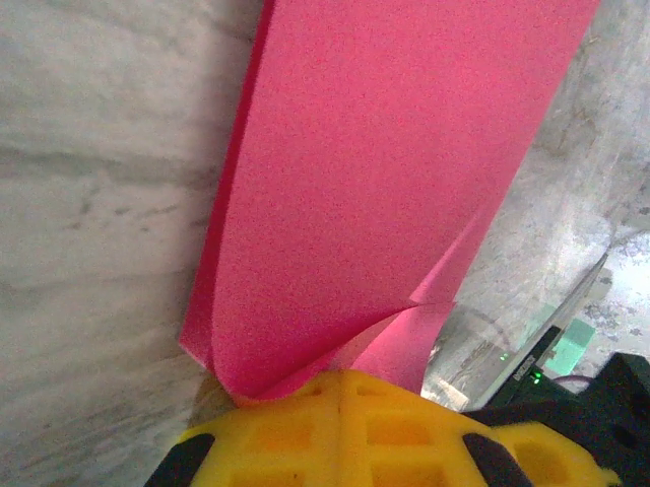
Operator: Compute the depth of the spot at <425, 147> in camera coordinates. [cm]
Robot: 7.9 centimetres
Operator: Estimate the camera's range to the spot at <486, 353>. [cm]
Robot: 22.6 centimetres
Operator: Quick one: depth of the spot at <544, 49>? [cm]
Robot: 9.9 centimetres
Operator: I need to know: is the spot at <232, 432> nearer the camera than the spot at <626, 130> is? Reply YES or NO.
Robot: YES
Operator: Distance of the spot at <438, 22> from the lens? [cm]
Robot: 6.5 centimetres
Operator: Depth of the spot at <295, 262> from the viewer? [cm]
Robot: 6.5 centimetres
